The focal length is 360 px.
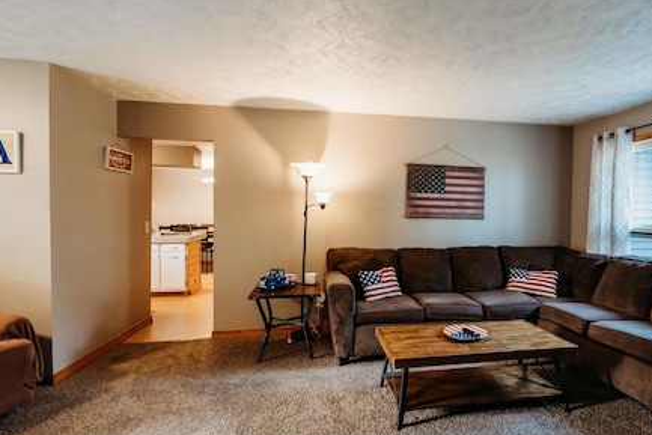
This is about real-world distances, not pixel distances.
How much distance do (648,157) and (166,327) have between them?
5.44 metres

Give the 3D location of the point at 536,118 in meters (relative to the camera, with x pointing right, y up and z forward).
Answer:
(2.43, 1.14, 3.76)

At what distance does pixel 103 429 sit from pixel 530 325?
2888 mm

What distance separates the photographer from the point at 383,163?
3996mm

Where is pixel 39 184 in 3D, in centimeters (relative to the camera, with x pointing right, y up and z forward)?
(-205, 24, 293)

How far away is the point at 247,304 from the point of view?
3.93 m

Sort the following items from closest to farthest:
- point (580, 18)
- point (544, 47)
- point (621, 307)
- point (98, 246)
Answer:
point (580, 18) → point (544, 47) → point (621, 307) → point (98, 246)

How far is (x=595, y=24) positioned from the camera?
1844 millimetres

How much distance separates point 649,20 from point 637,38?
0.23m

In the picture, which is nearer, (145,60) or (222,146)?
(145,60)

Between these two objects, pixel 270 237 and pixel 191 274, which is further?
pixel 191 274

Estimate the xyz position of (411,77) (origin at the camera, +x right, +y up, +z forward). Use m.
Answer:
(0.72, 1.14, 2.82)

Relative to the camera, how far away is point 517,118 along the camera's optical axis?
381 centimetres

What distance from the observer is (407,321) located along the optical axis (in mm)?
3028

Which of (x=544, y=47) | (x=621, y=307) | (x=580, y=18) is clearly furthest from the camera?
(x=621, y=307)

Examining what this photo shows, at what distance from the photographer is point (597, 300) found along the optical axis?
2984mm

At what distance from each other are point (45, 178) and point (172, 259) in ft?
9.59

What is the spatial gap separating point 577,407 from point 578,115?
3.00 meters

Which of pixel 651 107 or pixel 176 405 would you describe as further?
pixel 651 107

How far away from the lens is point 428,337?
2.35 m

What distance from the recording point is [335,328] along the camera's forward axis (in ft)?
9.90

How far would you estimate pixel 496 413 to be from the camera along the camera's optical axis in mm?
2159

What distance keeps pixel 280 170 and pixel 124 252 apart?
1.76 m
